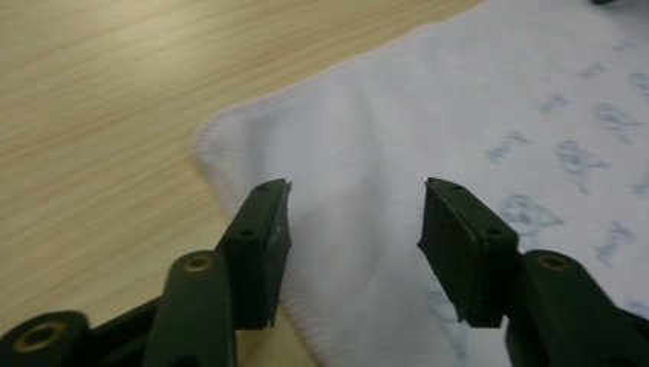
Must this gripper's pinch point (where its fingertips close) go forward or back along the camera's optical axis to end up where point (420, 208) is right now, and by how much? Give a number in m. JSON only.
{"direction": "forward", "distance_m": 0.031}

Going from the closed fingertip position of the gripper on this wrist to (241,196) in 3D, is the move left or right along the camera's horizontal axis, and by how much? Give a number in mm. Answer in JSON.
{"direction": "left", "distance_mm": 42}

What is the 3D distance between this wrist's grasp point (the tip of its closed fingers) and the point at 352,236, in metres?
0.02

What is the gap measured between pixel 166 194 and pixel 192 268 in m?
0.07

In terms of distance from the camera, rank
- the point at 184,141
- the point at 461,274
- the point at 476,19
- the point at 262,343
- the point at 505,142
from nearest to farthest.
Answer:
the point at 461,274 < the point at 262,343 < the point at 184,141 < the point at 505,142 < the point at 476,19

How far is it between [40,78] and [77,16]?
0.136ft

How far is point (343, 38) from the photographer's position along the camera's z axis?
0.621 ft

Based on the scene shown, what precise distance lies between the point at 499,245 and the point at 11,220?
0.15 meters

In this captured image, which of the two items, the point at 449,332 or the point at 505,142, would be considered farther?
the point at 505,142

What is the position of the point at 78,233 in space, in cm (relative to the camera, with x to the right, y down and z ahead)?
(-8.4, 1.7, 11.2)

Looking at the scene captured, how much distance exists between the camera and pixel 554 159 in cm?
17.7

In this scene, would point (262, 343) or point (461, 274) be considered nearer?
point (461, 274)

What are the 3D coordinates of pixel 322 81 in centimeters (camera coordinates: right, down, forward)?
(-0.1, -5.2, 16.9)

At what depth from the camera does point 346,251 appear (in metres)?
0.13

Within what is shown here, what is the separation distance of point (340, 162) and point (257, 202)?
66 millimetres

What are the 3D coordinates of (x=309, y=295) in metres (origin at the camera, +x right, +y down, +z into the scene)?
(-0.005, 0.040, 0.118)

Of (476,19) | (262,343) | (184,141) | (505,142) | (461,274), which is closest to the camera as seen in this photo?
(461,274)

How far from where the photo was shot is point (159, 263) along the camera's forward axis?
11.3cm

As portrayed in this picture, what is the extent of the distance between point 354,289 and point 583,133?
172 millimetres

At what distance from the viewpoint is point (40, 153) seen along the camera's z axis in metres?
0.12

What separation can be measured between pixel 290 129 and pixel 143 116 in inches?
2.43

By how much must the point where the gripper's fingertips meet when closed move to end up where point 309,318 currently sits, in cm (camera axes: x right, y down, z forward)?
(-1.5, 3.9, 0.1)

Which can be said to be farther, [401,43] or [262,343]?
[401,43]

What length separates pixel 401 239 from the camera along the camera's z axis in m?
0.14

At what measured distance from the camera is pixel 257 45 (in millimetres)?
173

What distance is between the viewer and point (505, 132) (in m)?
0.18

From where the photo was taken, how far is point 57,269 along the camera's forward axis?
106 mm
